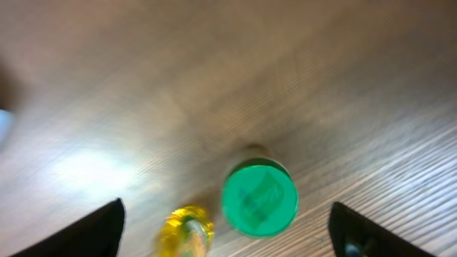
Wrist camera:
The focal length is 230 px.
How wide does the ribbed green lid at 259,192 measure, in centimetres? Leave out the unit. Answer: 6.5
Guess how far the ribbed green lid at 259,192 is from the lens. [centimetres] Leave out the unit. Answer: 20.0
